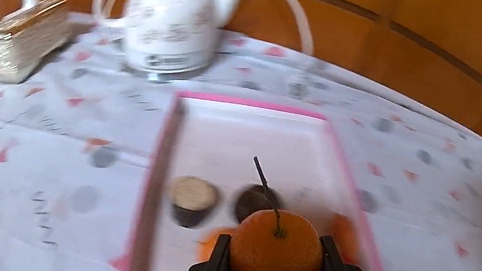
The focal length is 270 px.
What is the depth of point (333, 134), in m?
0.316
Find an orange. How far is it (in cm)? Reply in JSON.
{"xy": [275, 269], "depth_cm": 9.2}
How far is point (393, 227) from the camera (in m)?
0.279
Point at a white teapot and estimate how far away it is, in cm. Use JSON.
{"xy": [175, 12], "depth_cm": 29.4}
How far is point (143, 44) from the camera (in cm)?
31.3
